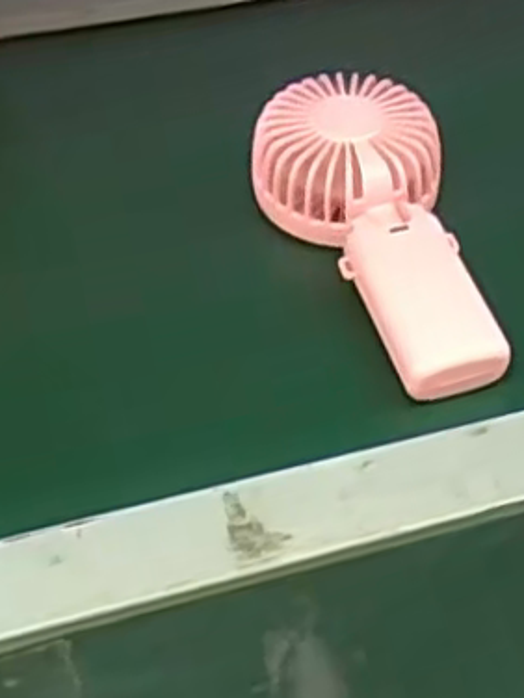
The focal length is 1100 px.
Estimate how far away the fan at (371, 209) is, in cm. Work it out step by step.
Opposite edges: (317, 74), (425, 401)
Physical size ≈ 15.2 cm
Apparent size = √((425 - 317)² + (401 - 74)²) = 344 px
Depth = focal length × physical size / apparent size = 1100 × 15.2 / 344 = 48.6 cm
